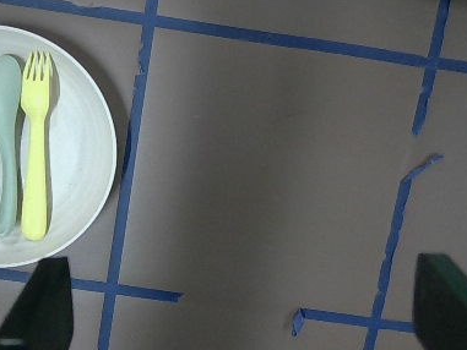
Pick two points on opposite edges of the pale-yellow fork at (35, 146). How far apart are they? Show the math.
Actual size ≈ 15.7 cm
Opposite edges: (32, 240), (39, 52)
Size in the image = √((39 - 32)² + (240 - 52)²) = 188 px
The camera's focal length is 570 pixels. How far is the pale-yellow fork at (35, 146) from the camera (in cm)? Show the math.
Depth = focal length · actual size / size in the image = 570 · 15.7 / 188 = 47.6 cm
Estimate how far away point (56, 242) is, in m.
0.490
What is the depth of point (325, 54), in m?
0.480
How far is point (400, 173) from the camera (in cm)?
49.9
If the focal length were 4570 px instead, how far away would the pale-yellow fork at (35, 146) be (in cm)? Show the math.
Depth = focal length · actual size / size in the image = 4570 · 15.7 / 188 = 381.6 cm
